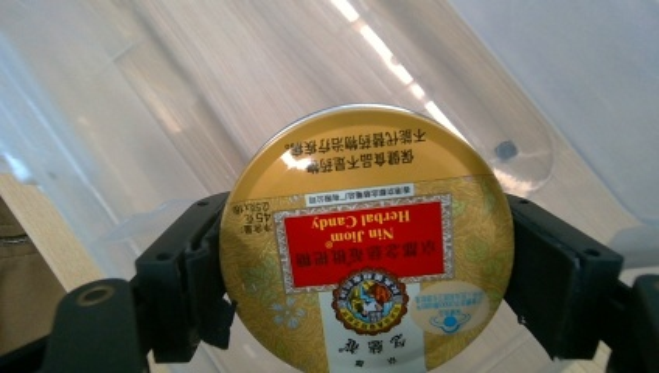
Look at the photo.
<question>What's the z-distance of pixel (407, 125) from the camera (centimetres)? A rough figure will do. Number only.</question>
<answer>7</answer>
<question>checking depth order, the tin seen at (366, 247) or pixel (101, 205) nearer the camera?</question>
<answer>tin seen at (366, 247)</answer>
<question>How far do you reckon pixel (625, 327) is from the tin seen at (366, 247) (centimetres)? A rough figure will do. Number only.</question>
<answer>5</answer>
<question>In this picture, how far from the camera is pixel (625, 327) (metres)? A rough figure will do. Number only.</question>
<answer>0.06</answer>
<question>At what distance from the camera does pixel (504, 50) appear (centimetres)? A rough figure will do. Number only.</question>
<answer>19</answer>
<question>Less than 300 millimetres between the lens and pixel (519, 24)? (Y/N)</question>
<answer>Y.</answer>
